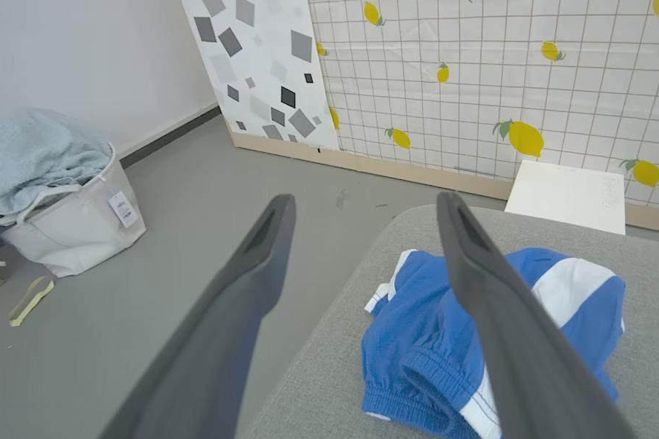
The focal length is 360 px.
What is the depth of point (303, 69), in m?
1.12
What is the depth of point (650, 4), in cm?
62.3
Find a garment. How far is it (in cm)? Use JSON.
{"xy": [426, 361], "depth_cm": 24.1}
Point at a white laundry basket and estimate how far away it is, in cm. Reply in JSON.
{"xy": [70, 223], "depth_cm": 99.7}
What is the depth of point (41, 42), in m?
1.24
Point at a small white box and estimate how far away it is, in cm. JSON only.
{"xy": [569, 197], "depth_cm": 77.4}
